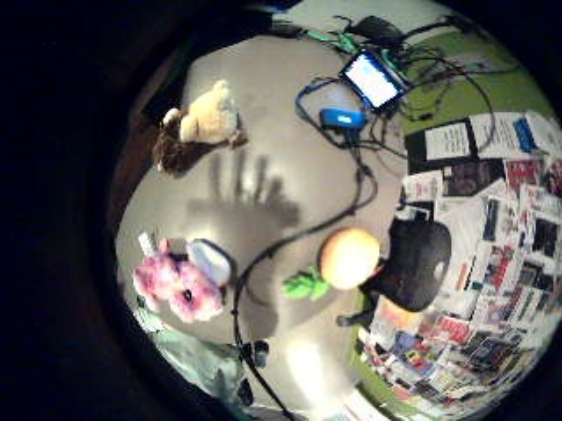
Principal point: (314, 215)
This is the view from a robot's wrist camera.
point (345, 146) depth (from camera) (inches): 9.1
